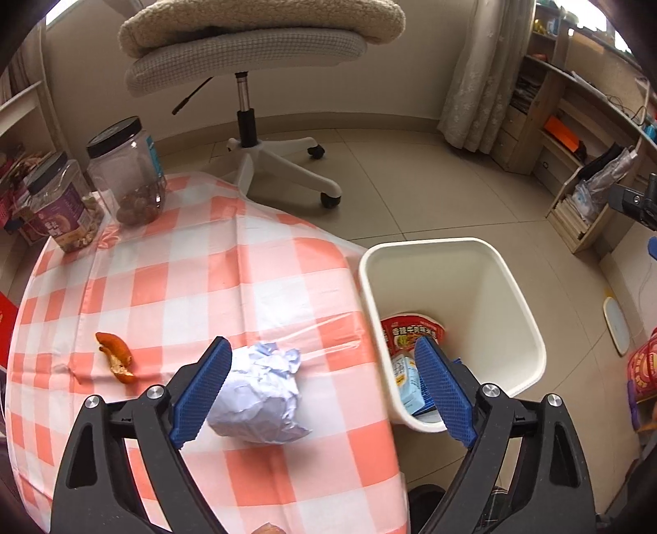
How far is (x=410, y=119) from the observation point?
113.4cm

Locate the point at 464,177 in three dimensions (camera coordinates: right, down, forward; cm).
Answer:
(62.6, -42.0, 94.1)

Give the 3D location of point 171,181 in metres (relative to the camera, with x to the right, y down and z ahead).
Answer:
(-0.286, -0.170, 0.393)

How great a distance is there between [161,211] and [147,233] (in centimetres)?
4.7

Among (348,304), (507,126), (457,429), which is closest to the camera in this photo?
(457,429)

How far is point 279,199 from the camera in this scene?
0.760 metres

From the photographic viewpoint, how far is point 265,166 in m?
0.679

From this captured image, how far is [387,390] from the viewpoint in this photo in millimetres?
210

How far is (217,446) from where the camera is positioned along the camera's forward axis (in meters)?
0.169

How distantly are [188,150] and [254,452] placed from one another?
1.251 metres

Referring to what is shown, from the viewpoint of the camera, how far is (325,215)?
726 millimetres

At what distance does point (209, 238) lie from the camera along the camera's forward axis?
0.306 metres

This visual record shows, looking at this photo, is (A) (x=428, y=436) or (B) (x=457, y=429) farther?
(A) (x=428, y=436)

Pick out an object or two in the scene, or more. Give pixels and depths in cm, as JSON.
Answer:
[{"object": "grey office chair", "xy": [246, 62], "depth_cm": 28.6}, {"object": "orange peel", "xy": [115, 362], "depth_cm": 18.3}, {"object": "table", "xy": [197, 284], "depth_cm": 26.7}, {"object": "crumpled white paper ball", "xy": [256, 397], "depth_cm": 13.8}, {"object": "white bin", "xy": [451, 259], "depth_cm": 33.8}]

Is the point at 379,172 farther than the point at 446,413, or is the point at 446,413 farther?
the point at 379,172

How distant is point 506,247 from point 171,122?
149.7 cm

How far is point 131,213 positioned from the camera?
30.4cm
